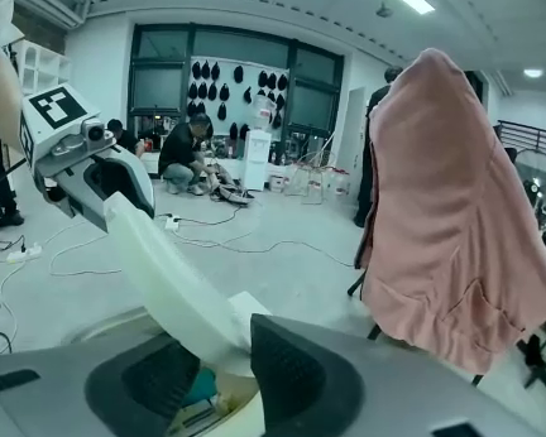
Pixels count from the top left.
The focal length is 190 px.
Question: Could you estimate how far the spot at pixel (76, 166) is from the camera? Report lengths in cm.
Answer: 13.2 centimeters

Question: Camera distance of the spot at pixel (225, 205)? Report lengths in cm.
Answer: 202.4 centimeters

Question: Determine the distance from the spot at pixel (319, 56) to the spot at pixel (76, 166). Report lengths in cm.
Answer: 421.1 centimeters

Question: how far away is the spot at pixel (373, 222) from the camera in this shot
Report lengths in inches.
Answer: 26.8 inches

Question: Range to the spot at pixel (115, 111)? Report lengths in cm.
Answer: 199.7 centimeters

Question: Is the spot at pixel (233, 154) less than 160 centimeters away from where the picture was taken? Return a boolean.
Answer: false

